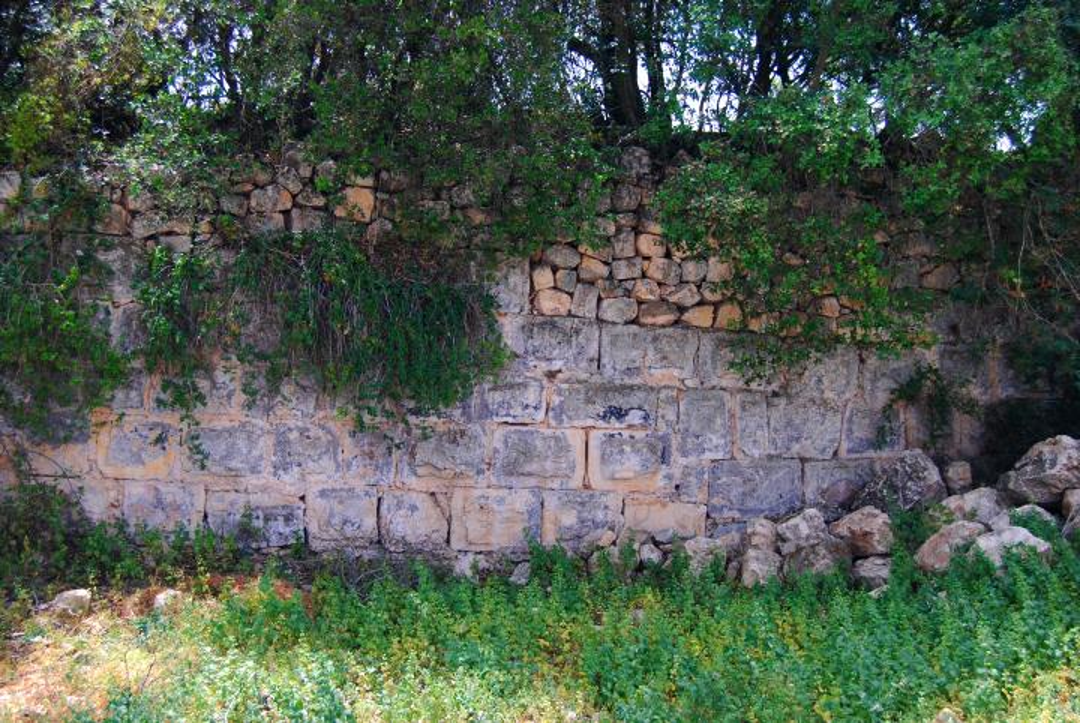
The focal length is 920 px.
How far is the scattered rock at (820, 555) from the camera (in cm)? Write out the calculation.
Opposite edges: (782, 565), (849, 550)
True span ≈ 39.1 cm
Span in pixels = √((849 − 782)² + (565 − 550)²) = 69 px
Distance from the camera = focal length × true span ÷ span in pixels = 920 × 39.1 ÷ 69 = 521.3 cm
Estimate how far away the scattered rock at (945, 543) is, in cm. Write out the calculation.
Opposite edges: (922, 570), (974, 521)
True span ≈ 38.8 cm
Span in pixels = √((974 − 922)² + (570 − 521)²) = 71 px
Distance from the camera = focal length × true span ÷ span in pixels = 920 × 38.8 ÷ 71 = 502.8 cm
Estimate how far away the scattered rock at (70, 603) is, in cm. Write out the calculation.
Opposite edges: (49, 602), (91, 602)
True span ≈ 21.2 cm
Span in pixels = 91 − 49 = 42 px
Distance from the camera = focal length × true span ÷ span in pixels = 920 × 21.2 ÷ 42 = 464.4 cm
